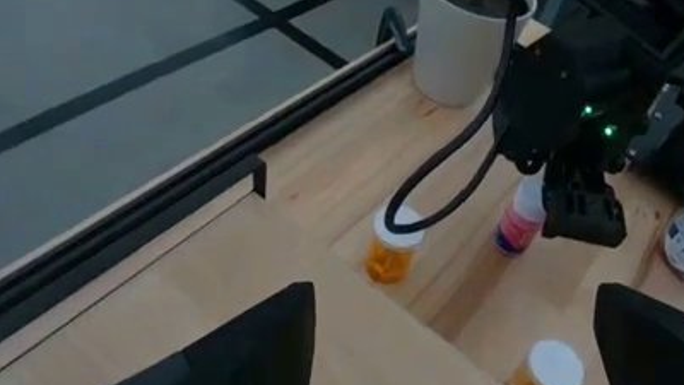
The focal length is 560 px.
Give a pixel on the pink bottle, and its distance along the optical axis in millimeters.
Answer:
(524, 219), 510 millimeters

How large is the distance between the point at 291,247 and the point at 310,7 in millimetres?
2155

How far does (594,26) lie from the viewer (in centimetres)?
33.3

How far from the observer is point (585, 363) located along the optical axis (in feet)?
1.59

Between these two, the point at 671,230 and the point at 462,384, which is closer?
the point at 462,384

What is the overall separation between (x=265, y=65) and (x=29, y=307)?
66.41 inches

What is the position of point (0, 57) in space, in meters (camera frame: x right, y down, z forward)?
(-1.040, -0.413, 1.857)

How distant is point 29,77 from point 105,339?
1.77 metres

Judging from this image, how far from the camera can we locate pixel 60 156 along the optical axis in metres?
1.62

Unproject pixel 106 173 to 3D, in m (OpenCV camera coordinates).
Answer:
(-0.638, -0.049, 1.611)

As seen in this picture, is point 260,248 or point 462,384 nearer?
point 462,384

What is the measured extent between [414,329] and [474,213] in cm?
29.0

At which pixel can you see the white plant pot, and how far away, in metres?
(469, 29), 0.602 metres

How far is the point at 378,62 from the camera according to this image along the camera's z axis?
2.358 ft

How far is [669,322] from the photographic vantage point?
0.259 feet

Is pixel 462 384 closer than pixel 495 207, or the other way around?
pixel 462 384

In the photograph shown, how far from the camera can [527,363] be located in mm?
410

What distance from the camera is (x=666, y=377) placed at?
0.250ft

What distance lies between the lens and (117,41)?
2.00 meters
